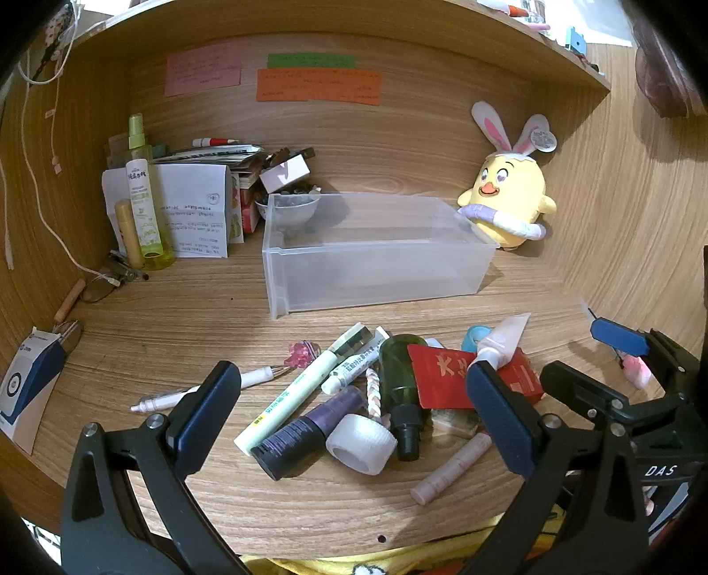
is the pale green marker at (305, 385) more distant from the lens than the wooden worktop at (186, 310)
Return a boolean. Answer: False
Identify the one closer to the camera: the dark green bottle at (401, 372) or the surface at (390, 445). Answer: surface at (390, 445)
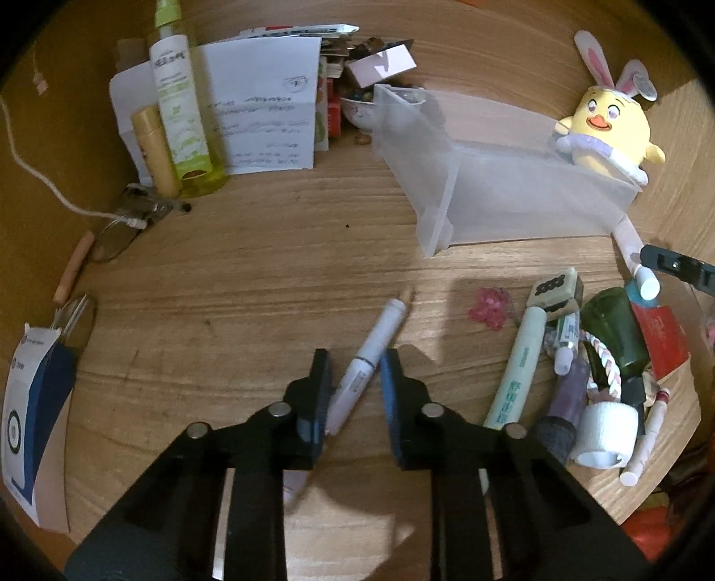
is the white pen at (371, 355) more distant from the lens than the wooden worktop at (250, 286)
Return a boolean. Answer: False
Identify the one closer to the camera: the surface at (296, 178) or the surface at (389, 447). Answer: surface at (389, 447)
